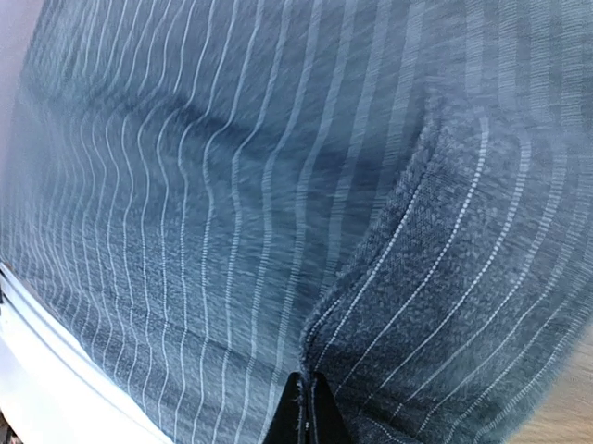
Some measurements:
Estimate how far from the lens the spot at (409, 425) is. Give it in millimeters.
99 mm.
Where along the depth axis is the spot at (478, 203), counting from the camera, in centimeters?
8.8 cm.
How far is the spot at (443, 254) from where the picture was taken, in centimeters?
9.3 cm.
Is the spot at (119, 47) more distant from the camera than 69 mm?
Yep.
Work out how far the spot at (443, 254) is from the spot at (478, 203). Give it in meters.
0.020 m.
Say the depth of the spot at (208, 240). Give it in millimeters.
118 mm.
